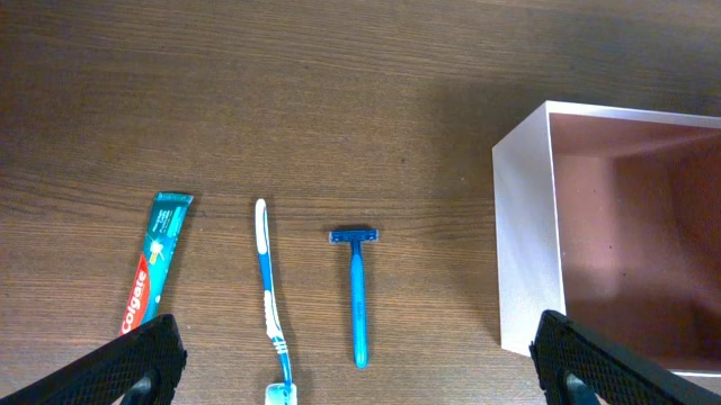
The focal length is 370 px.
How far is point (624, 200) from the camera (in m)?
0.365
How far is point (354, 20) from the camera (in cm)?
39.1
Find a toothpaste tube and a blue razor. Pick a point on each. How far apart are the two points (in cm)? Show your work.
Toothpaste tube: at (171, 203), depth ≈ 31.3 cm
Blue razor: at (364, 235), depth ≈ 32.1 cm
Offset across the image ≈ 16.8 cm
Depth offset = 32.1 - 31.3 = 0.8 cm
Total distance = √(offset across the image² + depth offset²) = √(16.8² + 0.8²) = 16.8 cm
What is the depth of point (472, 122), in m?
0.373
